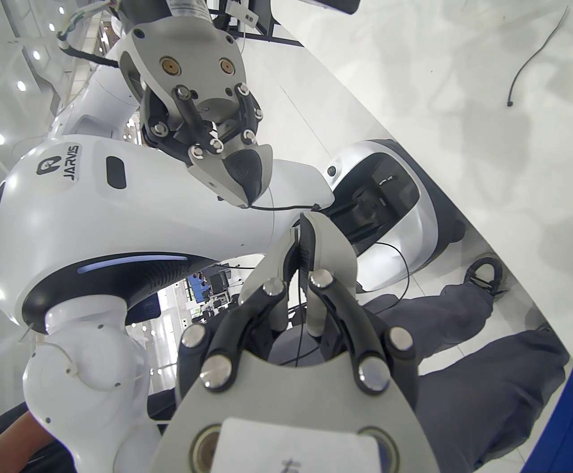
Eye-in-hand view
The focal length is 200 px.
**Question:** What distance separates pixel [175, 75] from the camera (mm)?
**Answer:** About 122 millimeters

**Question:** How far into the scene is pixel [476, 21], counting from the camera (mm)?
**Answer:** About 220 millimeters

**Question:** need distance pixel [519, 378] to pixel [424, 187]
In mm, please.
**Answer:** About 490 millimeters

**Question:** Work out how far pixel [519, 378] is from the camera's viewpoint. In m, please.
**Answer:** About 0.411 meters

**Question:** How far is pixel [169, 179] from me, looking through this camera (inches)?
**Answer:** About 13.6 inches

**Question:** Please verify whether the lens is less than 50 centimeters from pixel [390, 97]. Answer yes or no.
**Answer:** Yes

